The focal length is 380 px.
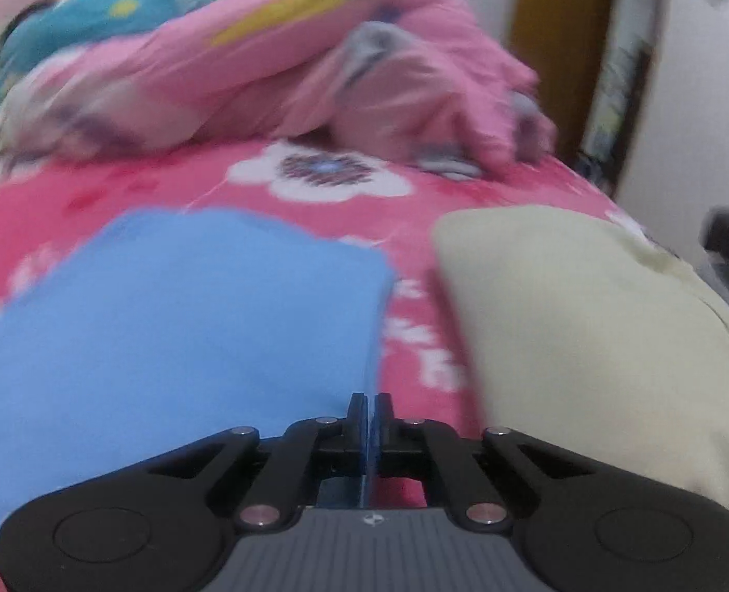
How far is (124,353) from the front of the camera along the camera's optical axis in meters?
0.162

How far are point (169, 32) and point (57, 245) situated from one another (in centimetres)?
33.8

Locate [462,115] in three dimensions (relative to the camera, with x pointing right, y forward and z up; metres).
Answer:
(0.143, 0.517, 0.268)

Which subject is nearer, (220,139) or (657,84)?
(220,139)

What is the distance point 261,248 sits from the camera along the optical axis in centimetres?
25.1

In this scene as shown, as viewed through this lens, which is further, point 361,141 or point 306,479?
point 361,141

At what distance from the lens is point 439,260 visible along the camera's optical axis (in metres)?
0.248

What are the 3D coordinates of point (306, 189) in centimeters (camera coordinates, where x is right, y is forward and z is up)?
(-6.7, 42.8, 12.1)

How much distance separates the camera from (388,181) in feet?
1.589

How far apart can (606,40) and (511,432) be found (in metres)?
2.925

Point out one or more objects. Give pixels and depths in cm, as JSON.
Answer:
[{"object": "folded cream garment", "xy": [584, 344], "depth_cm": 11.6}]

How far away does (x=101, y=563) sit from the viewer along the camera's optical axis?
0.112ft

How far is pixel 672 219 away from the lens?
124.2 centimetres

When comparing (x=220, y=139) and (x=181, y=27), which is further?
(x=220, y=139)

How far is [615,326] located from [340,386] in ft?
0.385

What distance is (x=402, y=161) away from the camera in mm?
558

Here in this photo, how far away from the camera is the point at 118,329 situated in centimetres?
17.4

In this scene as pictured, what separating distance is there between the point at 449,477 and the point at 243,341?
138 mm
